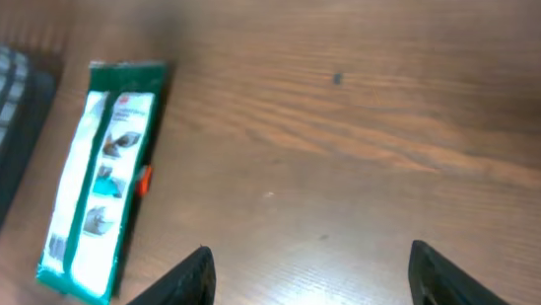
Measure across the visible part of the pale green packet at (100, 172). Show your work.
Physical size ≈ 29.7 cm
Opposite edges: (71, 293), (128, 63)
Apparent size = sqrt((128 - 71)^2 + (293 - 63)^2) = 237 px
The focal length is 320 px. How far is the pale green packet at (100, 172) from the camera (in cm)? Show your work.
Depth = focal length * physical size / apparent size = 320 * 29.7 / 237 = 40.1 cm
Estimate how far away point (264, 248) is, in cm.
32.8
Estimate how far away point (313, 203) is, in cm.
32.0
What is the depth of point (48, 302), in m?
0.41
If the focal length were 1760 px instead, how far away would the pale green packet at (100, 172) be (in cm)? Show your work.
Depth = focal length * physical size / apparent size = 1760 * 29.7 / 237 = 220.6 cm
